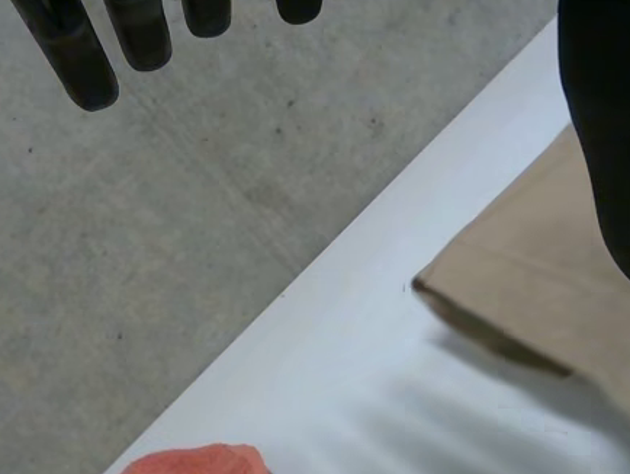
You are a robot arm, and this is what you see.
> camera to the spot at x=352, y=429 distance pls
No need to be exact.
Close to 36 cm.
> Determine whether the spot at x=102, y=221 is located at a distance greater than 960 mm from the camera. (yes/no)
No
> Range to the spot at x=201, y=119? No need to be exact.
It's roughly 69 cm from the lens.
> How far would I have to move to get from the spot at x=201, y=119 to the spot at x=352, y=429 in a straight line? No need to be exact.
Roughly 45 cm in a straight line.
